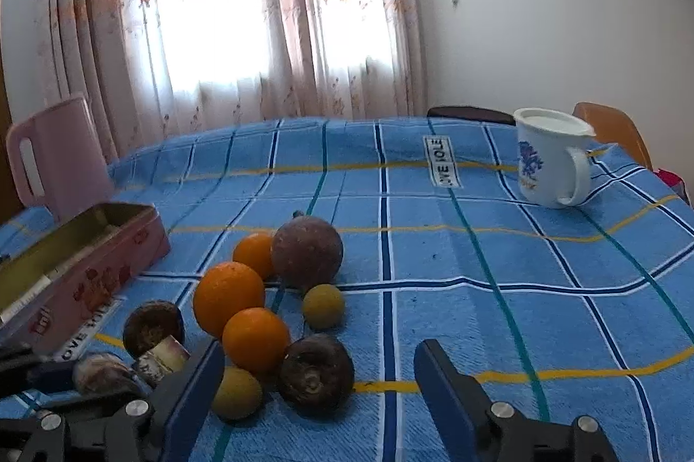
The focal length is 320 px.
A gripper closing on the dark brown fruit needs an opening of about 3.6 centimeters.
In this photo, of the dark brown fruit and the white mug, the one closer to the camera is the dark brown fruit.
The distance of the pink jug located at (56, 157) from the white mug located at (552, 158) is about 71.9 centimeters.
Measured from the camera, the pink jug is 40.6 centimeters away.
